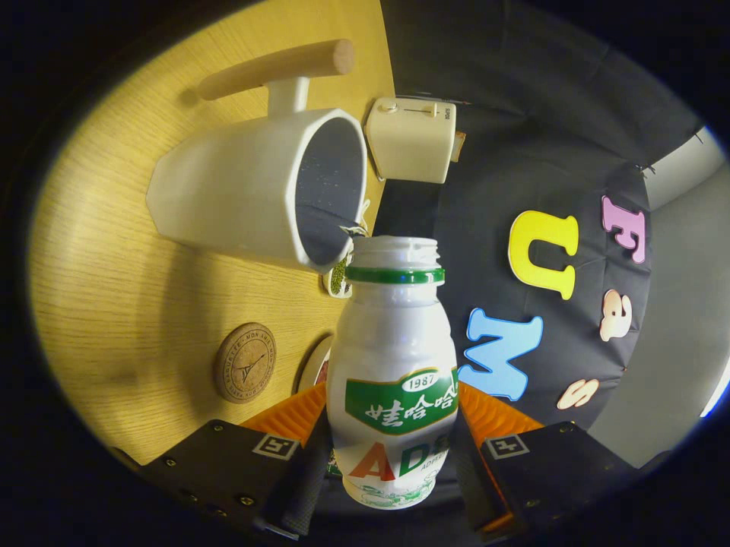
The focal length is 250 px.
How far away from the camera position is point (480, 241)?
759mm

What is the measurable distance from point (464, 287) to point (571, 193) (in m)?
0.70

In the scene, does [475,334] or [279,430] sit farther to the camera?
[475,334]

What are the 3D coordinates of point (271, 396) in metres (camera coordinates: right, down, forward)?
(-0.135, 0.191, 0.288)

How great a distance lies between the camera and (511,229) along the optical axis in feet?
2.46

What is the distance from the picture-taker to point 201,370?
0.554 ft

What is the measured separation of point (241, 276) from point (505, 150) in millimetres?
1053

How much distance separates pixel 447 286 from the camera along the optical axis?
75.5 centimetres

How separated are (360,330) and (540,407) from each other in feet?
3.32

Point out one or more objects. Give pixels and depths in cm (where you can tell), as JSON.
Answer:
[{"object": "white cup", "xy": [260, 190], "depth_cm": 8.3}, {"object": "white bottle", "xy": [394, 356], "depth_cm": 8.0}, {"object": "round cork coaster", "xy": [245, 362], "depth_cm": 22.2}, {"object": "wooden table", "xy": [122, 288]}]

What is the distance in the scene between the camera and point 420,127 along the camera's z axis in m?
0.40

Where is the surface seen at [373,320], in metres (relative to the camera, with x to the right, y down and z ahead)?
(0.003, 0.019, 0.085)

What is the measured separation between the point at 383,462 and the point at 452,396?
4.6 centimetres

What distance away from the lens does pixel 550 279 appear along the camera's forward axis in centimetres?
70.5

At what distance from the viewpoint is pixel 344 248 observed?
14.4 cm

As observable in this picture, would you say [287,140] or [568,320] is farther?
[568,320]

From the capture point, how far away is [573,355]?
640 millimetres

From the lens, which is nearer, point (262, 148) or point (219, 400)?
point (262, 148)
